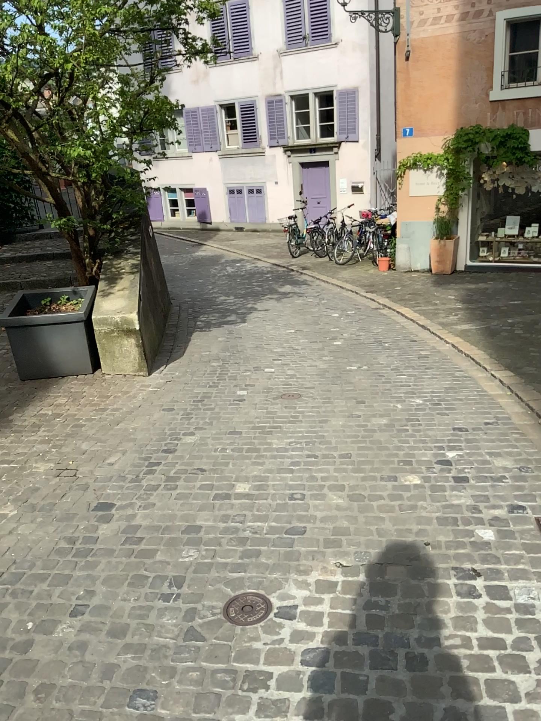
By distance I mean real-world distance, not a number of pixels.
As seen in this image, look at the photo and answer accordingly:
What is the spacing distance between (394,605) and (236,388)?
9.49ft

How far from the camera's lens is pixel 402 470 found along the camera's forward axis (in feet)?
10.9

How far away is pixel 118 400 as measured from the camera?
4797mm

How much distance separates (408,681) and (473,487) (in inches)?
54.2

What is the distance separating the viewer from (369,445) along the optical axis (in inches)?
145

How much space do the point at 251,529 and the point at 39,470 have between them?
153 cm

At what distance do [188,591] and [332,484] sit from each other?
1.07 meters

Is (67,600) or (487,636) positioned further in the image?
(67,600)

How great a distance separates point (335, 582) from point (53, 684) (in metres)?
1.07

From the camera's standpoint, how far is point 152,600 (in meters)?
2.37

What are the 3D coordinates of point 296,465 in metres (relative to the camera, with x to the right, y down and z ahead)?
(0.16, 0.65, 3.49)

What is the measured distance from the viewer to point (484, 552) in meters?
2.50

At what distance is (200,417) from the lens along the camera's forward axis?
4363 millimetres

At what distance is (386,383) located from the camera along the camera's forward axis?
4.87m

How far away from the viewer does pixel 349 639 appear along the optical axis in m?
2.08

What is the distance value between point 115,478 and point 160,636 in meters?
1.39

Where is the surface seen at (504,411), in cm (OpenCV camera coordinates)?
(160, 40, 409)

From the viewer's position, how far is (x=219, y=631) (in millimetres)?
2174

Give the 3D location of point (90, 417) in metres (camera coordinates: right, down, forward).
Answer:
(-1.34, 0.48, 4.48)
